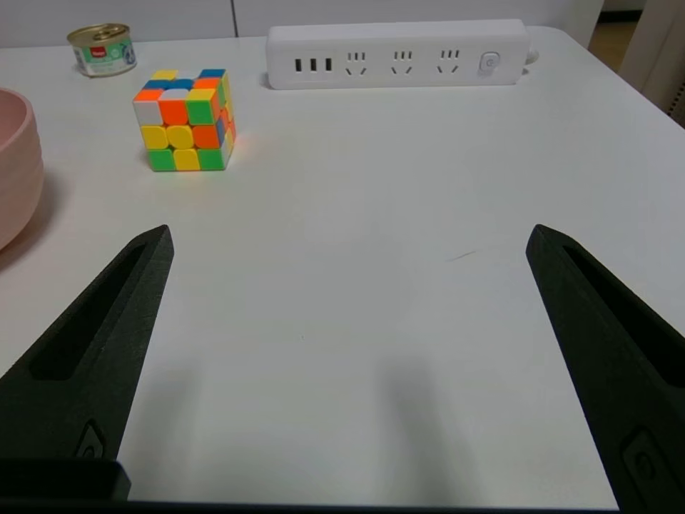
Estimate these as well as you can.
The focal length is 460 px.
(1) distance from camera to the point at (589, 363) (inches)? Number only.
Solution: 3.6
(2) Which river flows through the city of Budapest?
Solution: The Danube flows through Budapest.
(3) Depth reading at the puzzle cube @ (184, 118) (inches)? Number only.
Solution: 12.3
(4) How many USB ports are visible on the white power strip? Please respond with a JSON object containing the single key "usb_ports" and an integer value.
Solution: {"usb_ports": 3}
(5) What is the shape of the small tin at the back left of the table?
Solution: A short cylinder
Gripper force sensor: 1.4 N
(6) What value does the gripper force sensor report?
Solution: 1.4 N
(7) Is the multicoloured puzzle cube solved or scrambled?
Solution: The puzzle cube is scrambled.
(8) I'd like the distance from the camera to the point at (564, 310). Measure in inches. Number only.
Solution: 4.1
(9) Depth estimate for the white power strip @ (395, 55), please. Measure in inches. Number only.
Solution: 16.9
